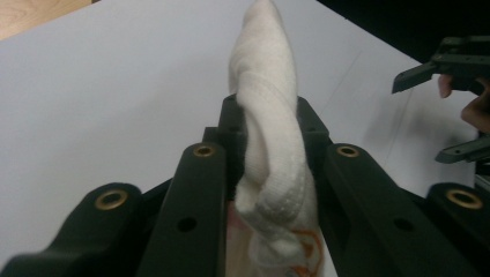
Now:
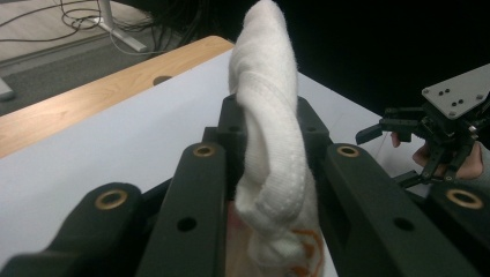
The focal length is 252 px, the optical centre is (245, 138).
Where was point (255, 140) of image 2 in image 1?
moved
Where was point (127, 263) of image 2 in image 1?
on the gripper
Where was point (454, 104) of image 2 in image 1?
out of view
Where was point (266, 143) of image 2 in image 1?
moved
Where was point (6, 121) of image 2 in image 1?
out of view
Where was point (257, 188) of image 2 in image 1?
moved
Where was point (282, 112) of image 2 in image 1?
moved
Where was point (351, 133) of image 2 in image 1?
[373, 77]
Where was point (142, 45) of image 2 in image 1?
out of view
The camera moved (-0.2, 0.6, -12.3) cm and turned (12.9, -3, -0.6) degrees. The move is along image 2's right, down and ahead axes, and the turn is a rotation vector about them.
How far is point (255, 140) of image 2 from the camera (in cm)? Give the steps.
Match in image 1: it moved, so can't triangulate
Depth ≈ 8.7 cm
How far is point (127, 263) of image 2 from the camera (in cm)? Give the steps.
Match in image 1: it moves with the camera, so can't triangulate
Depth ≈ 5.6 cm
